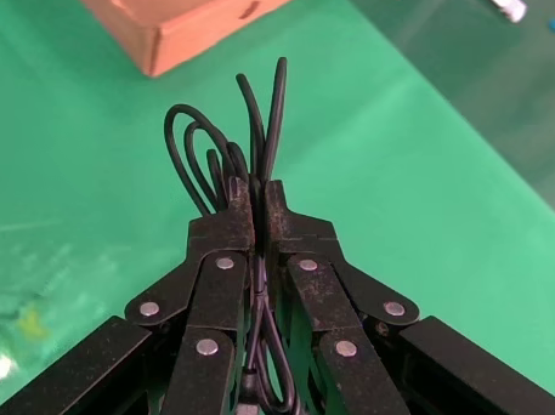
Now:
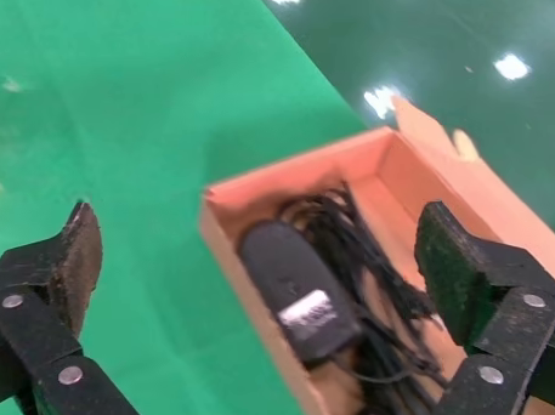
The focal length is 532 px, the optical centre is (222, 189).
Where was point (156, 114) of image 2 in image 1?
out of view
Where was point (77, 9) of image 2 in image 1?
out of view
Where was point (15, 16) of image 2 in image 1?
out of view
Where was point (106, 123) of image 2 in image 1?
out of view
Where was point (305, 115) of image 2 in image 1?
out of view
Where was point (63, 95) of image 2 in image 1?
out of view
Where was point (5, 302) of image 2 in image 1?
on the gripper
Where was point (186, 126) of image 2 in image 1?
out of view
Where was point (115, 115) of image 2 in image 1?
out of view
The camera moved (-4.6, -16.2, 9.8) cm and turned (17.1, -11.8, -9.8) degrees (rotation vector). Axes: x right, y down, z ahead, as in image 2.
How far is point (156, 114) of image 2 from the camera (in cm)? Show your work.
In image 1: out of view, so can't triangulate
Estimated depth ≈ 49.3 cm
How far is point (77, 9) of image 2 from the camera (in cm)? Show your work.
In image 1: out of view, so can't triangulate
Estimated depth ≈ 58.2 cm
